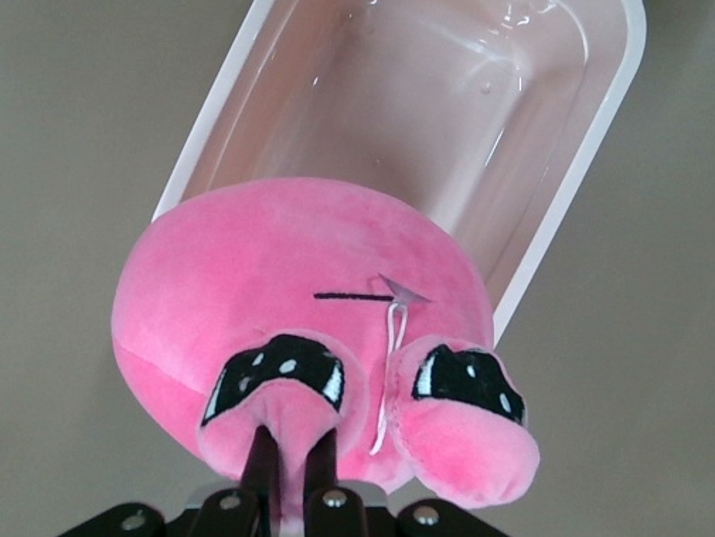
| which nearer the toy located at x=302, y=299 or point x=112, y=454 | The toy located at x=302, y=299. |
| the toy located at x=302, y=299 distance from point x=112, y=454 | 15.8 in. |
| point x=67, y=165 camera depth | 18.7 in. |
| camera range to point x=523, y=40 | 18.6 in. |
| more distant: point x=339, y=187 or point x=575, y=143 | Point x=575, y=143. |
